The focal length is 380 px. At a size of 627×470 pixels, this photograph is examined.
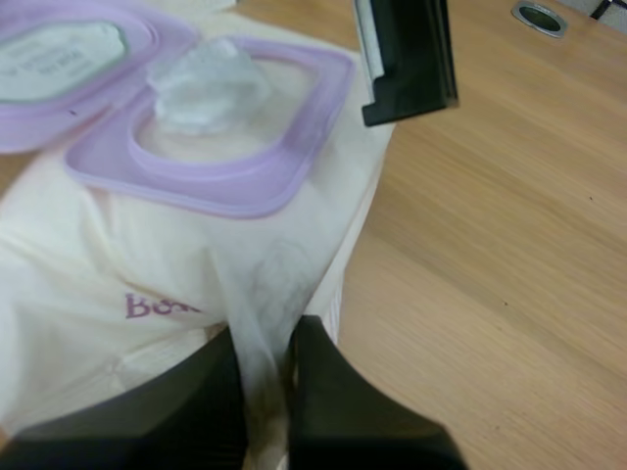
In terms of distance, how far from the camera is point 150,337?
0.431 feet

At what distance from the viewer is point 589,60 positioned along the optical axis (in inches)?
17.25

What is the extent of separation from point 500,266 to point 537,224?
0.056 meters

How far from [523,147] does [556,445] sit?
0.733ft

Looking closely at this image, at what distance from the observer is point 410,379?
18.2 cm

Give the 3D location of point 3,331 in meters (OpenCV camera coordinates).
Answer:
(-0.101, 0.031, 0.121)

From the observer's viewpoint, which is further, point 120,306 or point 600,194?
point 600,194

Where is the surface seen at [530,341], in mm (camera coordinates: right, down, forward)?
(115, 59, 208)

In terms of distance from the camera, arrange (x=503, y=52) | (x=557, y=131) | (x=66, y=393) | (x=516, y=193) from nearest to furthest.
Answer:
(x=66, y=393) < (x=516, y=193) < (x=557, y=131) < (x=503, y=52)

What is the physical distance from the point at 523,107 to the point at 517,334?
0.773ft

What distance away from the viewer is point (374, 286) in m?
0.206

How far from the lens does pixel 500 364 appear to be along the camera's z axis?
19.6cm

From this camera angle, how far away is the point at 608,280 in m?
0.247

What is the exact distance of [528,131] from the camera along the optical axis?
12.84 inches

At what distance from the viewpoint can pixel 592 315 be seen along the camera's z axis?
22.7 centimetres

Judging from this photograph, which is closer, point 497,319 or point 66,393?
point 66,393

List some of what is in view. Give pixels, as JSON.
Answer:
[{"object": "white wipe", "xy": [206, 78]}]

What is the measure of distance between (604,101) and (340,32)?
280 mm
